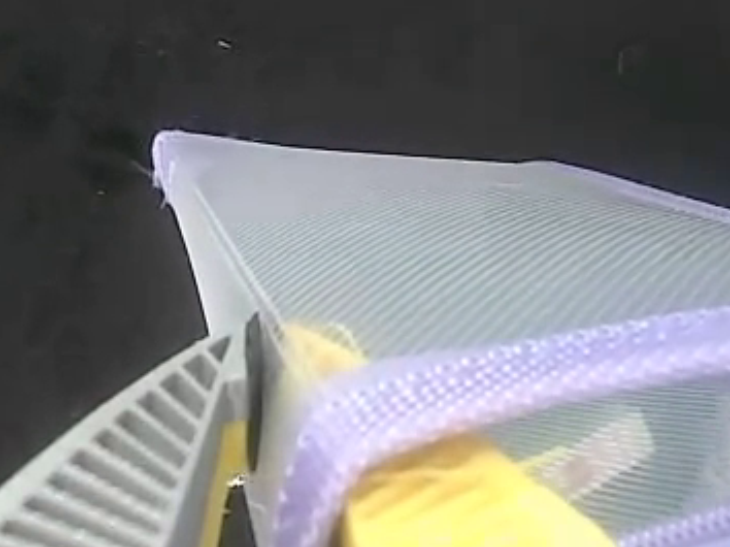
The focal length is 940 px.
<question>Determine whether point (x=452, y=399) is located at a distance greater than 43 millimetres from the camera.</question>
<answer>Yes.</answer>
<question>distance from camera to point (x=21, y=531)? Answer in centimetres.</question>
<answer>Estimated at 8.9 centimetres.</answer>
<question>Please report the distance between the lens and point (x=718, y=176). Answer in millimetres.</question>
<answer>318 millimetres, roughly.</answer>
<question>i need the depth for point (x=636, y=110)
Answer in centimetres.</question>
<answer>Somewhere near 31.1 centimetres.</answer>
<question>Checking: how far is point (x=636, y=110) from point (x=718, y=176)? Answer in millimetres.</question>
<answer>Looks like 37 millimetres.</answer>
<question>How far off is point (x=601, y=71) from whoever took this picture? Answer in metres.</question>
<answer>Somewhere near 0.308 metres.</answer>
